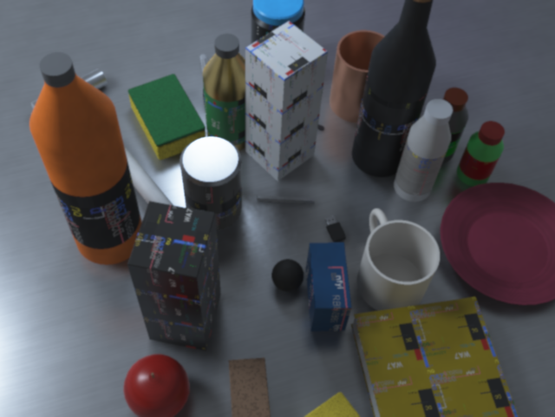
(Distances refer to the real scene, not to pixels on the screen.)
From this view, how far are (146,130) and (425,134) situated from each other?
0.382 meters

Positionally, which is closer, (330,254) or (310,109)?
(330,254)

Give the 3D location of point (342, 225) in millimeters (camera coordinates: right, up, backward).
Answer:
(86, -22, -932)

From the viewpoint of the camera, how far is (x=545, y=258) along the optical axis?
0.912 metres

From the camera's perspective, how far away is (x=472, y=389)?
790 mm

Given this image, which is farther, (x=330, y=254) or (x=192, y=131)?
(x=192, y=131)

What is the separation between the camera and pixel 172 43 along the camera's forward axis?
3.610ft

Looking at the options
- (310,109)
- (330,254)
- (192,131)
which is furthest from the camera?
(192,131)

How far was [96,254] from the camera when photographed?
0.867 m

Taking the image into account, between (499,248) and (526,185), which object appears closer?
(499,248)

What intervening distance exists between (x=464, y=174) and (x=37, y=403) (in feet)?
2.004

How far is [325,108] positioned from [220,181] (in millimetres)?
275

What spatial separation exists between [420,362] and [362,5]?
0.617 meters

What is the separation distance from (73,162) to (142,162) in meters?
0.271

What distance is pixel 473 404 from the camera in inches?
30.74

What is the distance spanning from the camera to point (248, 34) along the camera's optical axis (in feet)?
3.665

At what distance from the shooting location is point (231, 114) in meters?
0.921

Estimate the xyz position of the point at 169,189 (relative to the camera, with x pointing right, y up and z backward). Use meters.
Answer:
(-0.146, 0.025, -0.953)

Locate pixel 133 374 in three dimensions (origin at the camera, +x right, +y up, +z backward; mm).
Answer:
(-154, -177, -751)

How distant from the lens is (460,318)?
83.5 cm

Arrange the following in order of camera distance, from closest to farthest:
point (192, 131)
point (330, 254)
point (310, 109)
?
1. point (330, 254)
2. point (310, 109)
3. point (192, 131)

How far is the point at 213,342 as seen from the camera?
83.7 centimetres

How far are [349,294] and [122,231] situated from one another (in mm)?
277
